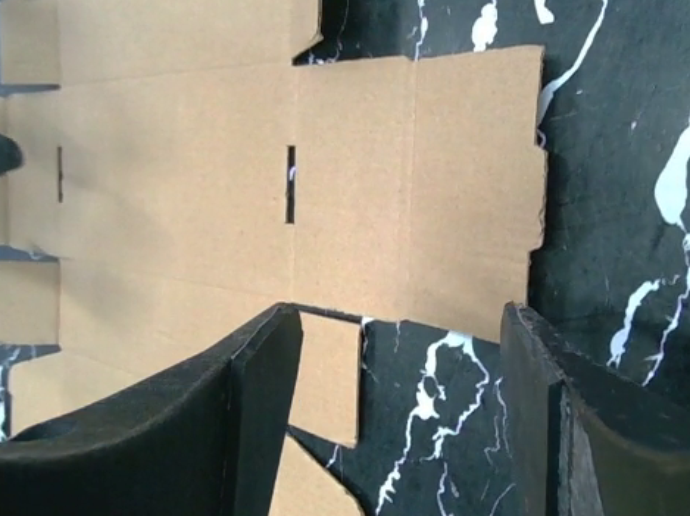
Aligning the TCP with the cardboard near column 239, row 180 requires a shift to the left.
